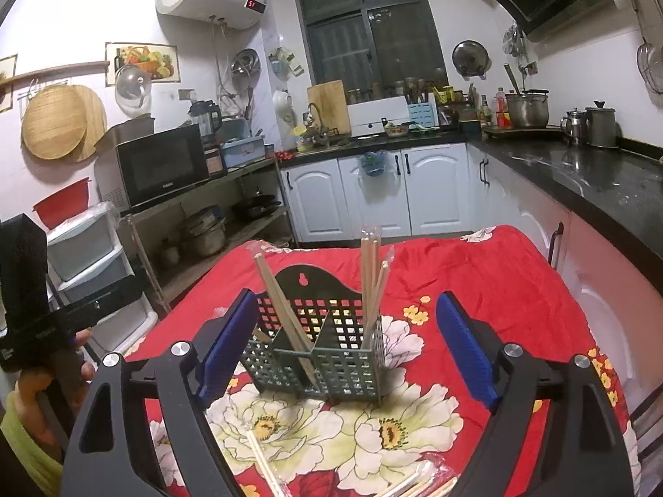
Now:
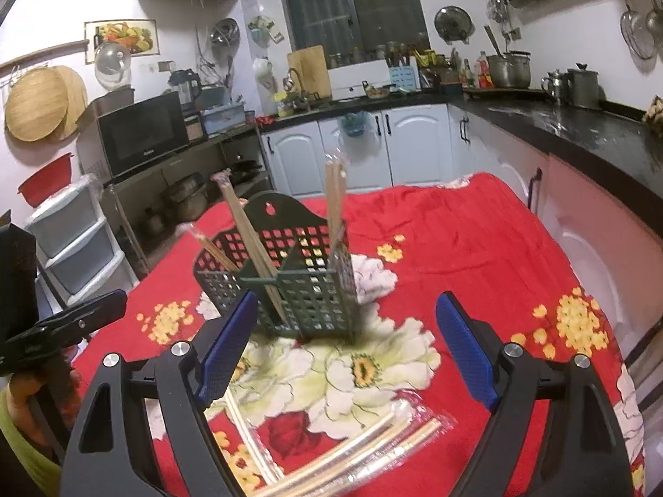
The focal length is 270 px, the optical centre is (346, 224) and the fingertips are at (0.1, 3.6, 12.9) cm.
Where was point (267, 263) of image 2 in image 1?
[300, 334]
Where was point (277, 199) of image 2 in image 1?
[310, 270]
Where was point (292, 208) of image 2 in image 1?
[325, 280]
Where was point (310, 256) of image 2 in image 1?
[341, 324]
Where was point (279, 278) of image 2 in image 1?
[314, 353]
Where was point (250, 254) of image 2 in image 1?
[282, 323]
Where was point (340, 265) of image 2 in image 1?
[374, 343]
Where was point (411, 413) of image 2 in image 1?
[434, 473]
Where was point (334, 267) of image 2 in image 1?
[369, 346]
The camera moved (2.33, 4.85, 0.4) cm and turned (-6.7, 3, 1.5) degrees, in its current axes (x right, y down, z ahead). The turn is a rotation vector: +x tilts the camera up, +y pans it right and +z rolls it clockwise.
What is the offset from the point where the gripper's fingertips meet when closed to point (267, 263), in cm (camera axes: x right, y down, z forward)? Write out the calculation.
In image 1: (300, 334)
Lens distortion: too large to triangulate
Depth: about 30.3 cm
Right of the camera: about -9.3 cm
Down from the camera: about 4.5 cm
From the fingertips = (right, down, depth) - fingertips = (-9.3, 4.5, 30.3) - (0.1, 3.6, 12.9) = (-9.4, 0.9, 17.4) cm
Between the fingers? no
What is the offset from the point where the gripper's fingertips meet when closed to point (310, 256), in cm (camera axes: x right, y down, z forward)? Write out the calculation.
In image 1: (341, 324)
Lens distortion: too large to triangulate
Depth: about 32.2 cm
Right of the camera = (x - centre x) * depth / focal length = (310 - 346) * 32.2 / 270 = -4.3 cm
Down from the camera = (y - centre y) * depth / focal length = (256 - 224) * 32.2 / 270 = 3.8 cm
From the fingertips = (right, down, depth) - fingertips = (-4.3, 3.8, 32.2) - (0.1, 3.6, 12.9) = (-4.4, 0.2, 19.3) cm
Between the fingers? no
